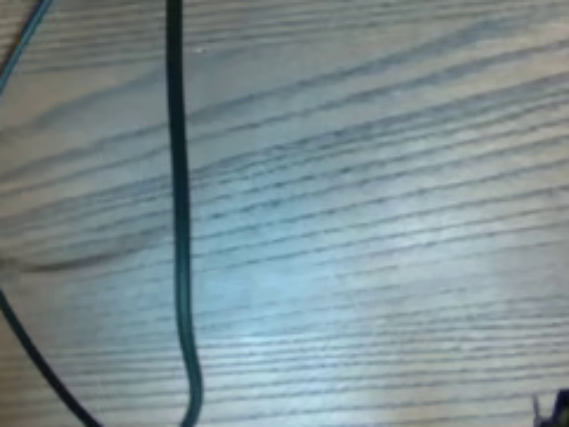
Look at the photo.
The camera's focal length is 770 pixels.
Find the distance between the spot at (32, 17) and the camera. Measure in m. 0.249 metres
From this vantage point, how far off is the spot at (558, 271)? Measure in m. 0.308 metres
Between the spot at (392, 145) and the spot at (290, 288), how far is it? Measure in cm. 7.0 centimetres
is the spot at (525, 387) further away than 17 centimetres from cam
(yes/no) yes
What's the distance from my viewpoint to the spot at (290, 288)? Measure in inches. 12.2 inches
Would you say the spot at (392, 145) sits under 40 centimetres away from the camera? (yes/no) yes
